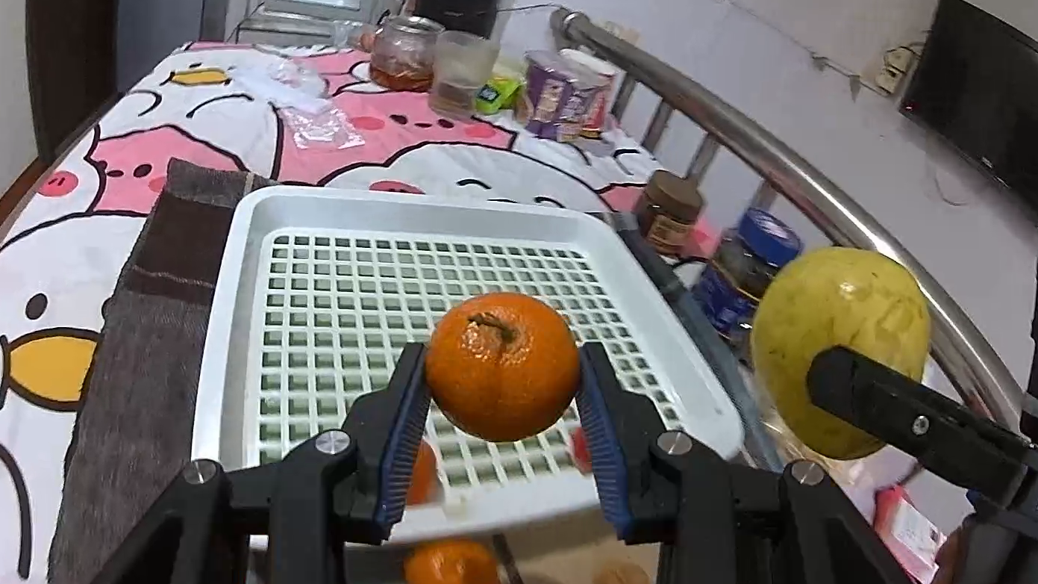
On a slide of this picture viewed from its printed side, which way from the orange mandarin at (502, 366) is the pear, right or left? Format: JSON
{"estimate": "right"}
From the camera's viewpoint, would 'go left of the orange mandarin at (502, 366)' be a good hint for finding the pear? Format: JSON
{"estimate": "no"}
